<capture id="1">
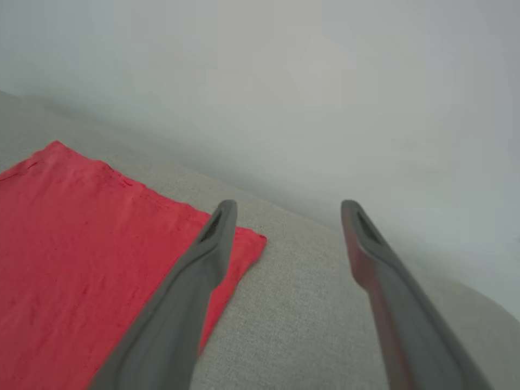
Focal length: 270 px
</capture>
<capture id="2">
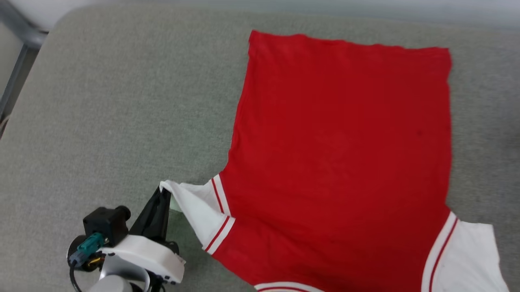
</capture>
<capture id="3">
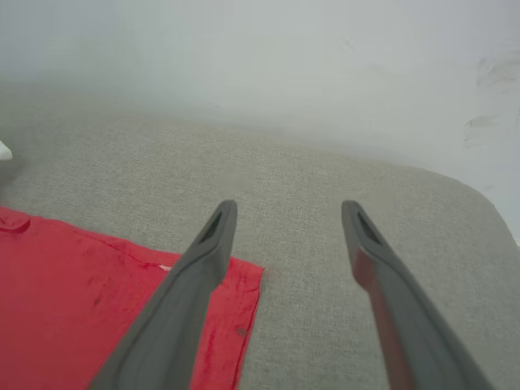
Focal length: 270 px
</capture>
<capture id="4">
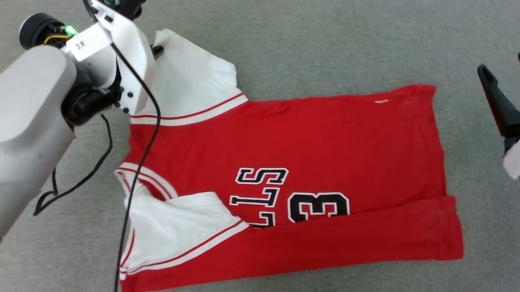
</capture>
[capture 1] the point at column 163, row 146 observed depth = 59.7 centimetres
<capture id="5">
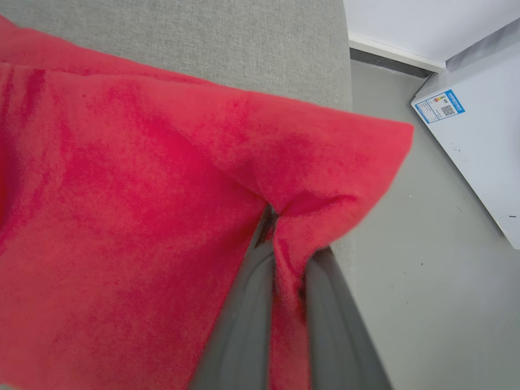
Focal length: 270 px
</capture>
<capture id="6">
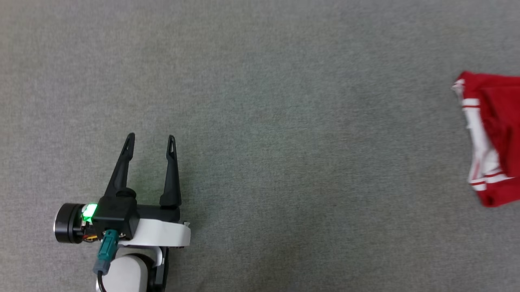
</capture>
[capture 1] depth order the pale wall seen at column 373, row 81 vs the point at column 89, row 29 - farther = The point at column 89, row 29
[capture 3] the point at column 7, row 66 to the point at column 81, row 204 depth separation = 31.2 centimetres
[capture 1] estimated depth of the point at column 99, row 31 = 47.9 centimetres
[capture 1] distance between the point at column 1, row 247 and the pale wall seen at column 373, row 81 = 47.1 centimetres
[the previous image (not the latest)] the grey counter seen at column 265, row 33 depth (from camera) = 22.2 centimetres
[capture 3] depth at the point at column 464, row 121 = 41.6 centimetres
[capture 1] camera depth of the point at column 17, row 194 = 33.7 centimetres
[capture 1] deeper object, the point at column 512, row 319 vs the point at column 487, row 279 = The point at column 487, row 279
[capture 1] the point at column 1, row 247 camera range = 28.7 centimetres
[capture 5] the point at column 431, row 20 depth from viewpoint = 47.7 centimetres
